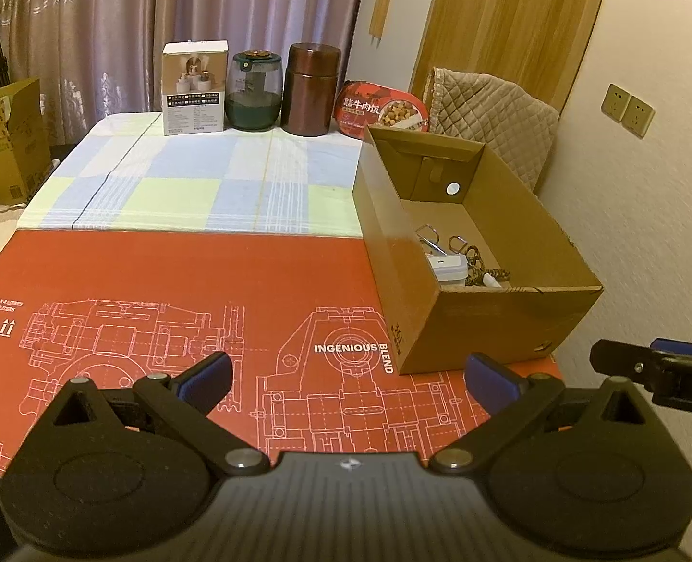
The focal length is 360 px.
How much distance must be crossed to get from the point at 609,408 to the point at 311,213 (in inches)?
19.63

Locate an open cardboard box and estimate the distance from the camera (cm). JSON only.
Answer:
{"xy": [517, 318], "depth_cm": 32.0}

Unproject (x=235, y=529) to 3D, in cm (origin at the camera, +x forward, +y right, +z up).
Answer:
(4.3, -1.7, -3.8)

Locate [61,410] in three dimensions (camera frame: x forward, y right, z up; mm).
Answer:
(64, -71, -33)

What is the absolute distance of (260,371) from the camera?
34.2 cm

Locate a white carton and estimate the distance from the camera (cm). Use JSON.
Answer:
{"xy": [194, 88], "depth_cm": 59.4}

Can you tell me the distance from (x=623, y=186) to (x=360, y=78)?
976 millimetres

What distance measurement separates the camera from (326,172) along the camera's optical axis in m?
0.63

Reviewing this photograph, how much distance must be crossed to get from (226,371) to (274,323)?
0.875 ft

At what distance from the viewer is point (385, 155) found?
537 mm

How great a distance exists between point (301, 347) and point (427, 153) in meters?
0.37

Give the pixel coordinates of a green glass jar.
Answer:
(256, 91)

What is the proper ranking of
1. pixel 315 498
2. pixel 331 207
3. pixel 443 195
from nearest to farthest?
pixel 315 498 < pixel 331 207 < pixel 443 195

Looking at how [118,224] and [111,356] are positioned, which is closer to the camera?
[111,356]

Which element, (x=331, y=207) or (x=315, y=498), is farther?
(x=331, y=207)

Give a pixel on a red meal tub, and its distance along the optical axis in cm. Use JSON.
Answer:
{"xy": [383, 108], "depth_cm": 70.6}

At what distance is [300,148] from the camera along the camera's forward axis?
26.81 inches

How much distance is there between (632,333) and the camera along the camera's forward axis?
68.3cm

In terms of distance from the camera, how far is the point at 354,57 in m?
1.29

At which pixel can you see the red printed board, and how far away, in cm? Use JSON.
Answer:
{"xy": [166, 275], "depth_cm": 40.4}

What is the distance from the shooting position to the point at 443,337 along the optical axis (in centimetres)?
32.1

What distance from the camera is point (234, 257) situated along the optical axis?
447 millimetres

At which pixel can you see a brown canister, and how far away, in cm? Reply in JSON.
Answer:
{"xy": [310, 88], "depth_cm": 65.8}
